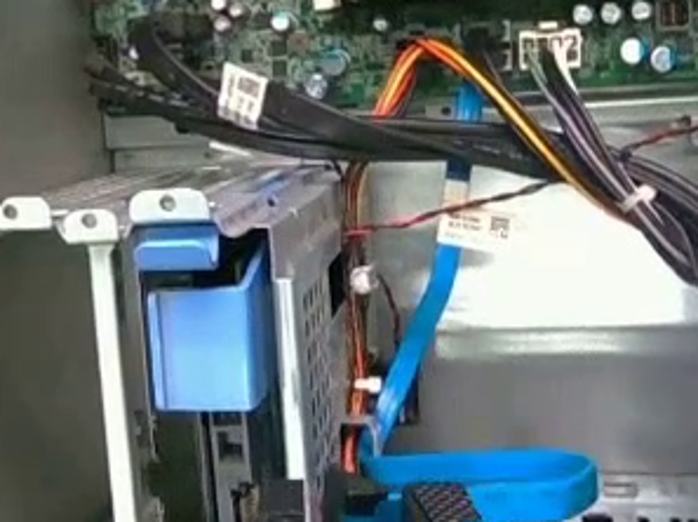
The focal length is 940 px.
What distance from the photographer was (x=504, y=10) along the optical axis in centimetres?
30.4

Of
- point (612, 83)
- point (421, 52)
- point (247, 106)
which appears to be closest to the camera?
point (247, 106)

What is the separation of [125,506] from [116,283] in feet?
0.17

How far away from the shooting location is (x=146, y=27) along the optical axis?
0.28 metres

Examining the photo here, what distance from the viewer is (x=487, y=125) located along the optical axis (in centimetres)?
27.4

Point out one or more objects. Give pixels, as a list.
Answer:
- blue flat cable (478, 483)

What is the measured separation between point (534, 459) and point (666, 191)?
0.280ft

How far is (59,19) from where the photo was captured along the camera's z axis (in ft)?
1.00

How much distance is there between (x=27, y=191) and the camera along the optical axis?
28.4cm

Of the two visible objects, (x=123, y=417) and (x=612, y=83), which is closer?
(x=123, y=417)

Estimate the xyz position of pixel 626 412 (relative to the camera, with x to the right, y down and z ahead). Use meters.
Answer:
(0.100, 0.054, 0.349)

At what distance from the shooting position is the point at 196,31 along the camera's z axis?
1.016 feet

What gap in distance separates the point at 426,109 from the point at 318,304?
10.9 cm

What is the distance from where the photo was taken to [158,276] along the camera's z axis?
7.82 inches

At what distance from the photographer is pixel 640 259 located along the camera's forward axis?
0.34 meters

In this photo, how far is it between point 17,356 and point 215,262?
11.9cm

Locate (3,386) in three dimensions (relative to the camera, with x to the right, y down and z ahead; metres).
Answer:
(-0.101, 0.037, 0.272)

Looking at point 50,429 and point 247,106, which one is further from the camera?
point 50,429
